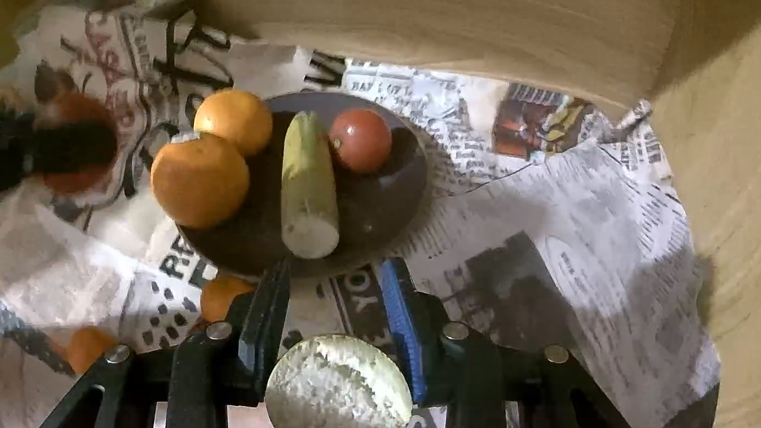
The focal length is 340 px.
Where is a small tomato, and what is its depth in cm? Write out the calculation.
Pixel: (362, 140)
Edges: (353, 107), (369, 174)
Size in pixels = √((369 − 353)² + (174 − 107)²) = 69 px
Physical size ≈ 4.9 cm
Depth = focal length × physical size / size in pixels = 340 × 4.9 / 69 = 24.1 cm
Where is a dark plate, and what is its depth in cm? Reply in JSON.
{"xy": [393, 206], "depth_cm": 23.0}
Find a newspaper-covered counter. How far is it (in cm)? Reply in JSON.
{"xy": [590, 206], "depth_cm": 22.7}
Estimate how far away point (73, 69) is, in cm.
29.4
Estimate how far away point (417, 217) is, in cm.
23.1
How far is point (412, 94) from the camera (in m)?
0.33
